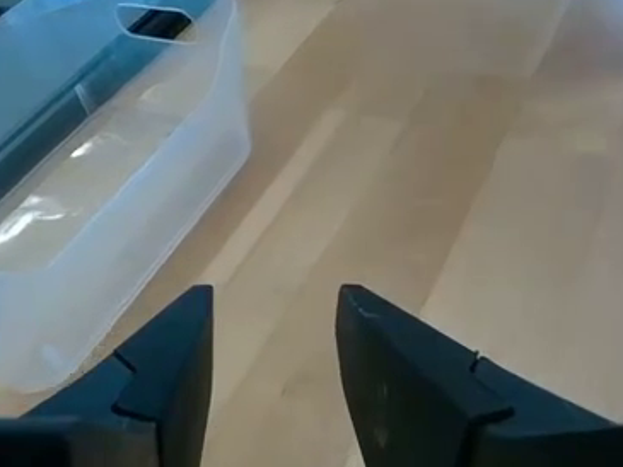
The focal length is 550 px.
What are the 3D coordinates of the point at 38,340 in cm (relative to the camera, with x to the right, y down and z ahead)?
(-10.4, 4.1, 19.8)

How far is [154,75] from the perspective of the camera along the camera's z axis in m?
0.366

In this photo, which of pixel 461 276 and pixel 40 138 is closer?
pixel 461 276

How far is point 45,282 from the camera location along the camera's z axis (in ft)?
0.612

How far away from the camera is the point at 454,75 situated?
1.080 feet

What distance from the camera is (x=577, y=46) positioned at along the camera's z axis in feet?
1.097

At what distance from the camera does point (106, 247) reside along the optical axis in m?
0.215

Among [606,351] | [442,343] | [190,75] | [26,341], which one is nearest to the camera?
[442,343]

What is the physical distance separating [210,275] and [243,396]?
2.47 inches

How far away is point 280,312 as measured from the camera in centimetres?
23.8

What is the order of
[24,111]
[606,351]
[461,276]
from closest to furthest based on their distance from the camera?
[606,351], [461,276], [24,111]

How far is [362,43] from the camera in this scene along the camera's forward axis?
36.4 cm

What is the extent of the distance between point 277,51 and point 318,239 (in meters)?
0.166

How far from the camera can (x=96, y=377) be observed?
0.066m

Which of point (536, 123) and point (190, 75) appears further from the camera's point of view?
point (190, 75)

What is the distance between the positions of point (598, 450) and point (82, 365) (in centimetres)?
22.4

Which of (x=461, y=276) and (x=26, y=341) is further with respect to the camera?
(x=461, y=276)

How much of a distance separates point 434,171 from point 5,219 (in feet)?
0.766

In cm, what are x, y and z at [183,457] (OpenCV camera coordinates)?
(-1.8, 3.1, 7.6)

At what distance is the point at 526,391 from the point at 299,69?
0.312m

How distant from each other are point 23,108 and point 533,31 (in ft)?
1.009

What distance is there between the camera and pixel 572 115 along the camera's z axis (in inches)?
11.73

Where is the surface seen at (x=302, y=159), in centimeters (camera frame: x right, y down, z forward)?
(-0.6, -4.0, 29.8)
